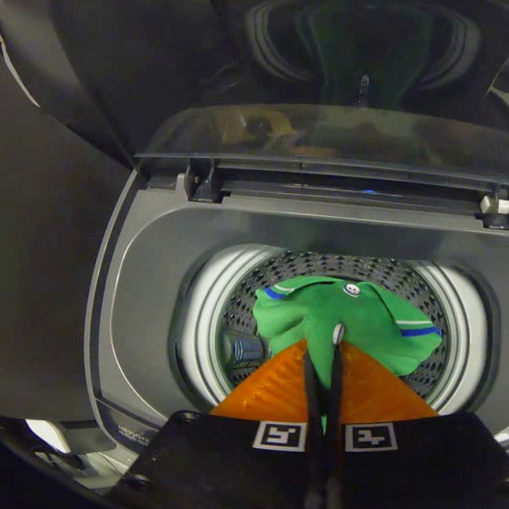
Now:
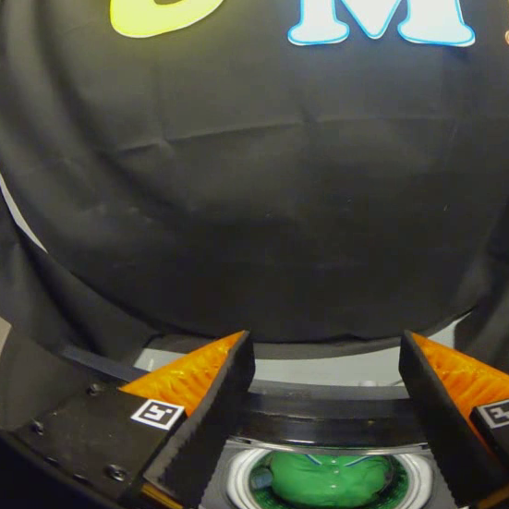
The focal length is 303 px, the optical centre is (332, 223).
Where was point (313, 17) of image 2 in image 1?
out of view
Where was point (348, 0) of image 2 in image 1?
out of view
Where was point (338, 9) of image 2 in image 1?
out of view
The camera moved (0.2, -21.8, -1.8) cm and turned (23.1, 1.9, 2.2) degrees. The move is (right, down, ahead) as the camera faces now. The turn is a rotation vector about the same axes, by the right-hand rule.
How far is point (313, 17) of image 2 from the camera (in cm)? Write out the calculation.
Same point in image 1: out of view, so can't triangulate
Depth by eye: about 43.4 cm
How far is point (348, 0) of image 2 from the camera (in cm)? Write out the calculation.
Same point in image 1: out of view, so can't triangulate
Depth by eye: about 41.2 cm
